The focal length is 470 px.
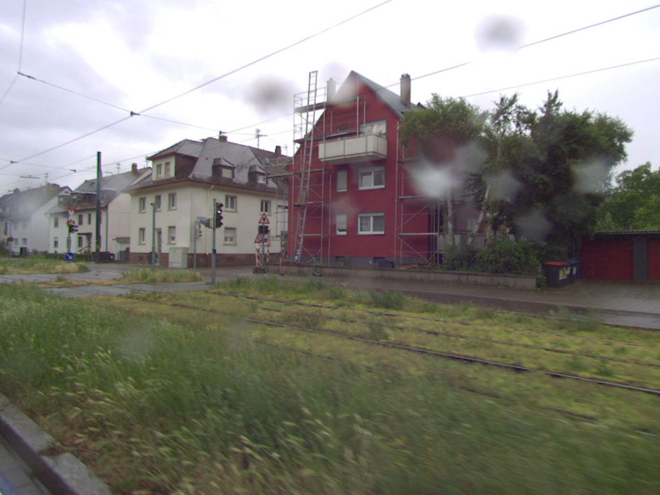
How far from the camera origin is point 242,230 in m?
42.5

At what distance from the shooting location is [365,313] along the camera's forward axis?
40.1 feet

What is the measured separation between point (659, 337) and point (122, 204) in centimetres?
5958

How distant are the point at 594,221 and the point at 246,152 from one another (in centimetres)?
3595

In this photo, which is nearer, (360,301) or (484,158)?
(360,301)

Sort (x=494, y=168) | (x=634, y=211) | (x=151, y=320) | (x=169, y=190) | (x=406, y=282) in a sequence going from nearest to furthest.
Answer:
(x=151, y=320) < (x=494, y=168) < (x=406, y=282) < (x=169, y=190) < (x=634, y=211)

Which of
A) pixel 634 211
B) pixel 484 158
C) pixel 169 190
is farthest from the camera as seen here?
pixel 634 211

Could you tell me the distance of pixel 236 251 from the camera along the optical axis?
42.0 metres

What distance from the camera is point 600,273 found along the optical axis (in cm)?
2314

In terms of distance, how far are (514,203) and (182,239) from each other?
26888 mm

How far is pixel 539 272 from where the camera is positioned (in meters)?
19.0

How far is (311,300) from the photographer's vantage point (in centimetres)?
1438

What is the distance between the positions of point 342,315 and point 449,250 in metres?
12.3

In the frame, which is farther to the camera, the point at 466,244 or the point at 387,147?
the point at 387,147

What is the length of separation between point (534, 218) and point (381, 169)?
10239 mm

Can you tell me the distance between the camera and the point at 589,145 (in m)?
21.2

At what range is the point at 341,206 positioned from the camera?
29.8 m

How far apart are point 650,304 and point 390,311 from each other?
9.43 meters

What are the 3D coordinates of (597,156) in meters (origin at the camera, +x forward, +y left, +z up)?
(21.87, -12.88, 4.24)

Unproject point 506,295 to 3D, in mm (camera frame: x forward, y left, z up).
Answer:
(18896, -7198, -1914)

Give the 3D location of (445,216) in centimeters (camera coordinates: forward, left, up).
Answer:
(2368, -589, 151)

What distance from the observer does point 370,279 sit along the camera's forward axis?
24.8m

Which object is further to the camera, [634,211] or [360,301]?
[634,211]
